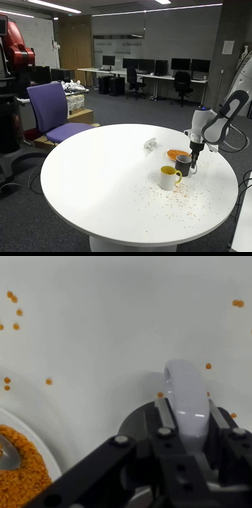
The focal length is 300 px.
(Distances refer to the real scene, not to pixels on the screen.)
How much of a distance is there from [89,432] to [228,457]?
5.47 inches

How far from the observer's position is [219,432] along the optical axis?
130mm

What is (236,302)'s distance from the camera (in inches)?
7.92

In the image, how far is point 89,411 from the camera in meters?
0.232

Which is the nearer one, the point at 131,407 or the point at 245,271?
the point at 245,271

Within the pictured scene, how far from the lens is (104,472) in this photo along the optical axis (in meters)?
0.099

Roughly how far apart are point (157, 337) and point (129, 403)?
55 mm

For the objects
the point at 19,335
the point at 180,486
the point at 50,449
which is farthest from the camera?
the point at 50,449

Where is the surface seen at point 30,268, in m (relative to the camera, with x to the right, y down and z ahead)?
(-0.064, -0.076, 0.200)

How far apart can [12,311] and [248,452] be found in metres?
0.177

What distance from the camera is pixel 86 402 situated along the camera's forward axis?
229 millimetres

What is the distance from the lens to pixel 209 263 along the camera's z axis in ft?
0.636

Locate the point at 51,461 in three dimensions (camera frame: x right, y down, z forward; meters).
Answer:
(-0.057, 0.062, 0.230)

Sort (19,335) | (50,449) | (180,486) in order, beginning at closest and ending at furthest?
1. (180,486)
2. (19,335)
3. (50,449)

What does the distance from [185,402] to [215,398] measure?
0.283ft

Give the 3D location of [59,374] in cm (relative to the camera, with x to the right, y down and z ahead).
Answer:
(-5.0, -0.6, 22.3)

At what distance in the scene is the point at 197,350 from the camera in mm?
213

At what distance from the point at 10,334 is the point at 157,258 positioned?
0.116 m

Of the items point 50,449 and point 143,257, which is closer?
point 143,257

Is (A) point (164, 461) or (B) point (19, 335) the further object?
(B) point (19, 335)

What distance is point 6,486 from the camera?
24.7 cm

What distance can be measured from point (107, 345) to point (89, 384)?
0.110 feet

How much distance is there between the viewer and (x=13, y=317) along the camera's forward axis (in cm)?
21.1
